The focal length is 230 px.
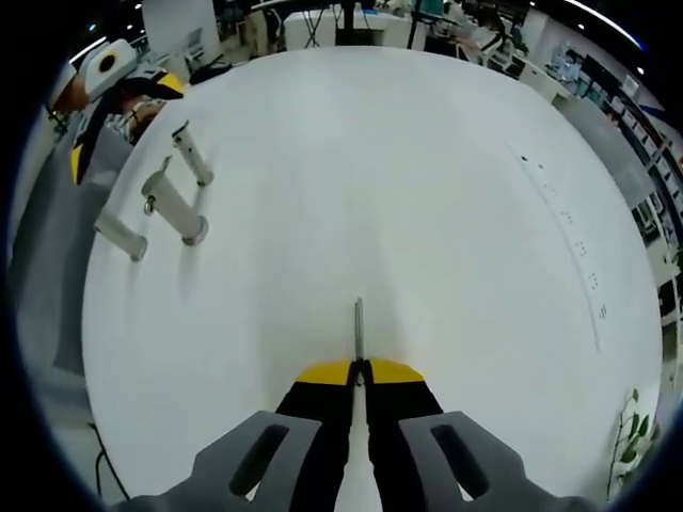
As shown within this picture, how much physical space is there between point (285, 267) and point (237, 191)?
8.5 centimetres

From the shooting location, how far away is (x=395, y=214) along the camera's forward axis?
0.162m

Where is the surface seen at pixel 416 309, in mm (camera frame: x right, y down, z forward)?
(40, 31, 135)

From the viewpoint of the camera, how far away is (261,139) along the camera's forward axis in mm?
195

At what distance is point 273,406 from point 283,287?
0.076 meters

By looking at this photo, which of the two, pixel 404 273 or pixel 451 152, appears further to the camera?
pixel 451 152

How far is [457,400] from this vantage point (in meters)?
0.112

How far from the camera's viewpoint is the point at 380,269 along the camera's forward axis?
0.145 m

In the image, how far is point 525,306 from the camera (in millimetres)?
137

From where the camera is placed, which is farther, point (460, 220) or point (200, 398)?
point (460, 220)

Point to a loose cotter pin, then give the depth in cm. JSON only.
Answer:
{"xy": [360, 325], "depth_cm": 12.9}

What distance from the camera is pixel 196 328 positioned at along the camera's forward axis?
0.122m

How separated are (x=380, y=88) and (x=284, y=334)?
1.077 feet

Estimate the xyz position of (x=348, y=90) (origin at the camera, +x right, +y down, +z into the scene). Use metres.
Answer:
(-0.006, -0.233, 0.246)

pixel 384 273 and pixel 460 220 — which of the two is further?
pixel 460 220

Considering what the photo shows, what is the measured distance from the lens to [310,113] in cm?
21.6

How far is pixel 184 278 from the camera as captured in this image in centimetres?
13.4

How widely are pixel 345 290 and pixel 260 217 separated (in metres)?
0.084
